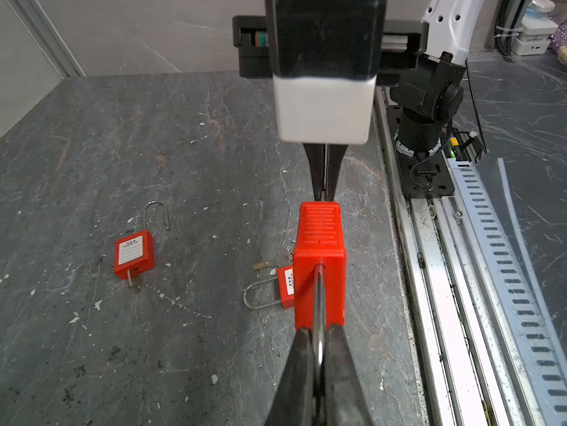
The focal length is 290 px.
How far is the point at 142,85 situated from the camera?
672mm

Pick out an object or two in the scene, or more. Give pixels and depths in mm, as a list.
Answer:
- shackle (320, 295): 100 mm
- lock (318, 268): 107 mm

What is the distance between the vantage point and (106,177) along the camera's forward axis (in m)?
0.508

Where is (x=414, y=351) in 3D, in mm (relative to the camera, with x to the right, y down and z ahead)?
(135, 131, 295)

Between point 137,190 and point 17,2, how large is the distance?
52.2 centimetres

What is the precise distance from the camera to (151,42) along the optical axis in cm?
70.6

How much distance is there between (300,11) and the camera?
0.069m

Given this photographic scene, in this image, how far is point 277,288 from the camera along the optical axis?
35.2 cm

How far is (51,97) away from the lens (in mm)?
685

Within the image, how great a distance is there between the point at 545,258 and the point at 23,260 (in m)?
0.654

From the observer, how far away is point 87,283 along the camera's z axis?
0.397m

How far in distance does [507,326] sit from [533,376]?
0.042 m

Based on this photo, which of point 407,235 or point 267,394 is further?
point 407,235

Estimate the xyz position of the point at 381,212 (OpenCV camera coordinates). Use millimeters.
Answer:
(136, -2, 386)

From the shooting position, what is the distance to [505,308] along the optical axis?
11.55 inches

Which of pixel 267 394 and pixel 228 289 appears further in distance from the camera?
pixel 228 289

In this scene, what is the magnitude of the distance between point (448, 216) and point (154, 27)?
0.730m

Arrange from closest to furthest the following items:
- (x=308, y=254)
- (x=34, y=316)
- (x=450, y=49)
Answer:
1. (x=308, y=254)
2. (x=450, y=49)
3. (x=34, y=316)
